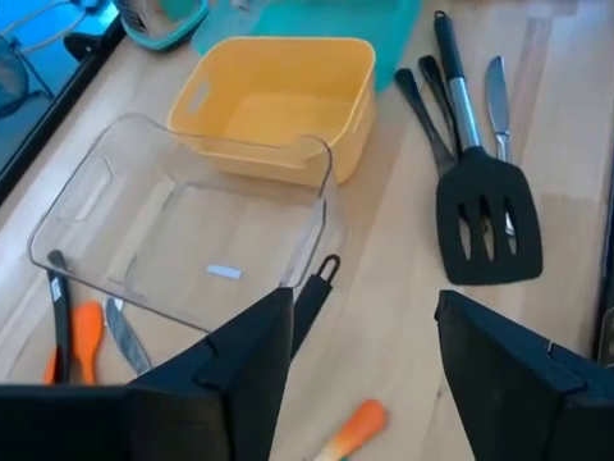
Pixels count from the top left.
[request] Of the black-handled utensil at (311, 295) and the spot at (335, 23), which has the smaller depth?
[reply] The black-handled utensil at (311, 295).
